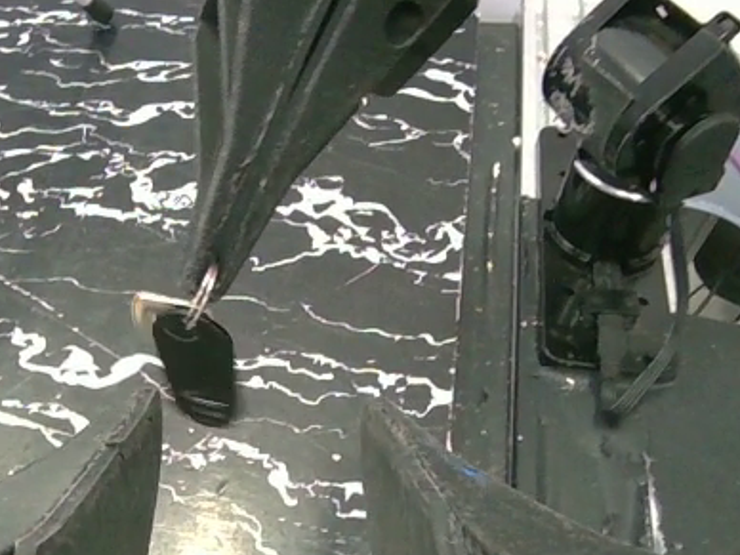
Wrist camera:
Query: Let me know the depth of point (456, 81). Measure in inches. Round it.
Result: Around 23 inches.
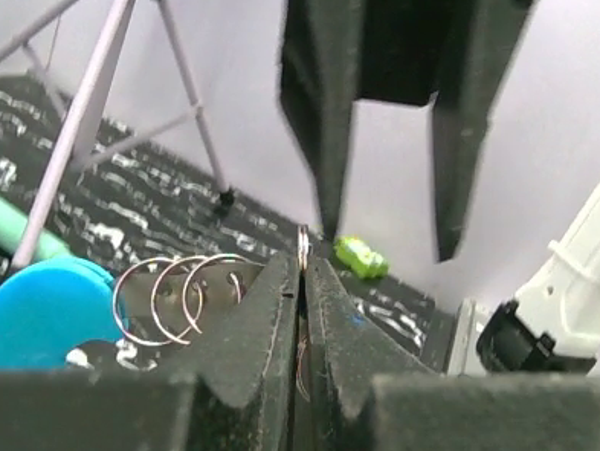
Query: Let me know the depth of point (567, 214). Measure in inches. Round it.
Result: Around 30 inches.
